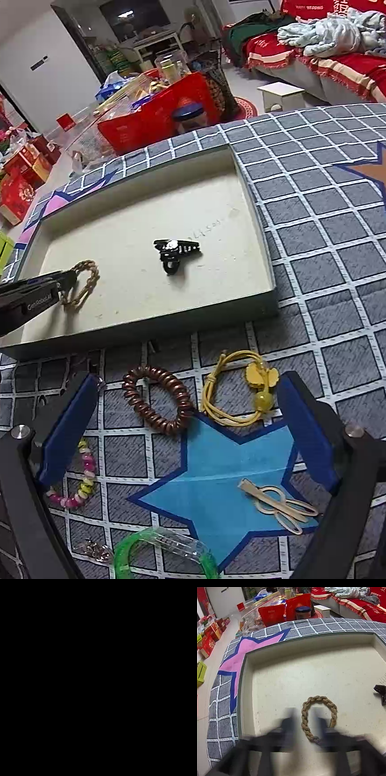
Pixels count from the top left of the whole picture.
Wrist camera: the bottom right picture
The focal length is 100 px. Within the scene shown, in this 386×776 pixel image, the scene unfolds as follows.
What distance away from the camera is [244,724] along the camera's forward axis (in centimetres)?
11.3

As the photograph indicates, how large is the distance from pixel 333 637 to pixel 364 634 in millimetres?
83

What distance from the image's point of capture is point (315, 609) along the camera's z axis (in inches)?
51.20

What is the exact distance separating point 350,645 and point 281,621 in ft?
1.542

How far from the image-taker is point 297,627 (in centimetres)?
26.0

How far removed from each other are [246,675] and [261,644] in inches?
4.54

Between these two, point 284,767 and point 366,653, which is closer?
point 284,767

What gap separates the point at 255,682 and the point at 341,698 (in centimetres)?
14.4

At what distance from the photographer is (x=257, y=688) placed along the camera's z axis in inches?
6.53

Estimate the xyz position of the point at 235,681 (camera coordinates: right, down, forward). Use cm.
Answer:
(-11.3, -0.1, 18.5)

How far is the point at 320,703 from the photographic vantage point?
134 mm

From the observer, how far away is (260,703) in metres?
0.150

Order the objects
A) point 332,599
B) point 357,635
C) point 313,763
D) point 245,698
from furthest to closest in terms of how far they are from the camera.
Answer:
1. point 332,599
2. point 357,635
3. point 245,698
4. point 313,763

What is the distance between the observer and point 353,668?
0.154 metres

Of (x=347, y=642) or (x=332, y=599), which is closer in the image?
(x=347, y=642)

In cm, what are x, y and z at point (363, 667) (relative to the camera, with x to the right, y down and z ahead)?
(13.0, -2.8, 15.3)

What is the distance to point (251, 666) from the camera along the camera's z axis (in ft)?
0.595

